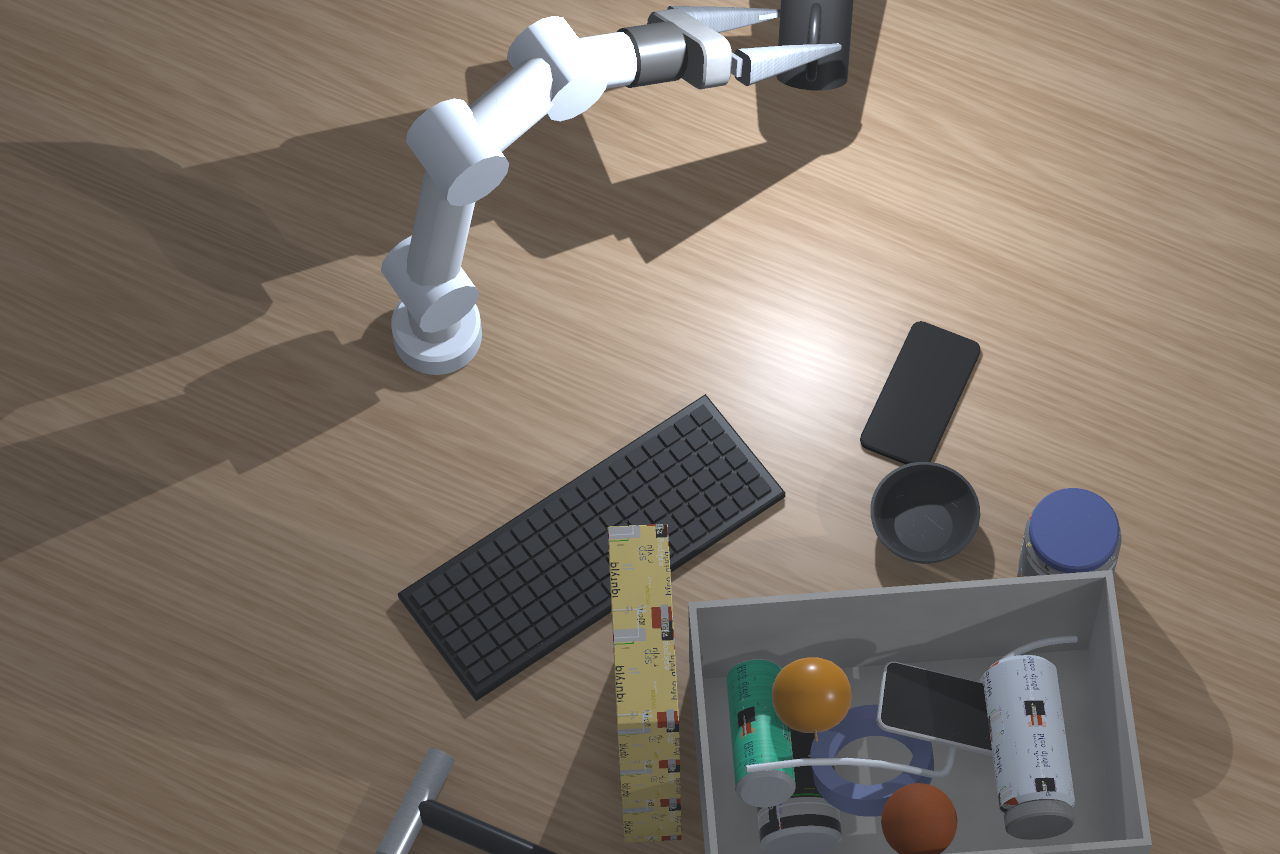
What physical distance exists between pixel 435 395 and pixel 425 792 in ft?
1.376

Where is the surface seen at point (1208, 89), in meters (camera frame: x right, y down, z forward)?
(0.573, -0.340, 3.681)

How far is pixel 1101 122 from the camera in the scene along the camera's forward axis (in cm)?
366.6

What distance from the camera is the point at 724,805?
3350mm

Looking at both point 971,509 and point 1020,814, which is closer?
point 1020,814

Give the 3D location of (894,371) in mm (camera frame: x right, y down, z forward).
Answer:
(247, -54, 3537)

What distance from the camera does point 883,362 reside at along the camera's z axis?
11.651ft

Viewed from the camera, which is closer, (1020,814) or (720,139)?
(1020,814)

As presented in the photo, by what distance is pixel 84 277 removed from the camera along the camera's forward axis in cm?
360.8

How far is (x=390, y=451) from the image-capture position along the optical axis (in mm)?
3518

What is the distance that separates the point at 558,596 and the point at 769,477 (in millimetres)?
235

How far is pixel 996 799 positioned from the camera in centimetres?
334.8

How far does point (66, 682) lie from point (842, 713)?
29.13 inches

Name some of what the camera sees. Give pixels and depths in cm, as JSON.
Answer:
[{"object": "mug", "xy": [817, 30], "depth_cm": 345.5}, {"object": "keyboard", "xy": [566, 548], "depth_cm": 345.1}]

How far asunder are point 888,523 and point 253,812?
2.152 ft

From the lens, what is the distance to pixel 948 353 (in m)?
3.545

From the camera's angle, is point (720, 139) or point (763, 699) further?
point (720, 139)

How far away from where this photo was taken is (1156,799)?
3348mm
